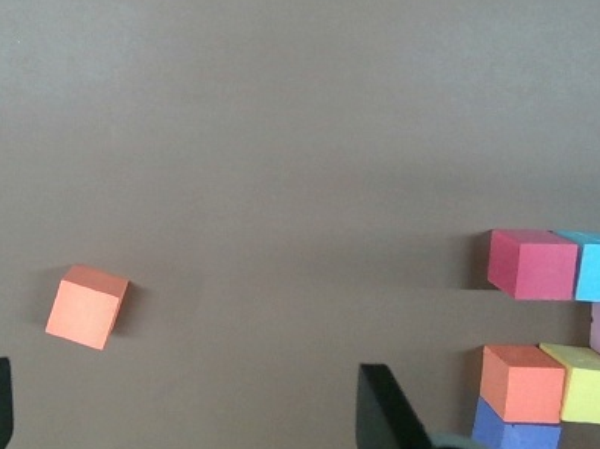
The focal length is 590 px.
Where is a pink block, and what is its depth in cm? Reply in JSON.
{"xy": [529, 263], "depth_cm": 58.7}
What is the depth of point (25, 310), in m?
0.66
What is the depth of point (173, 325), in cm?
66.2
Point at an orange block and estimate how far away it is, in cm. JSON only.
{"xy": [90, 293], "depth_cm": 59.6}
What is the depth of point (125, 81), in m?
0.62
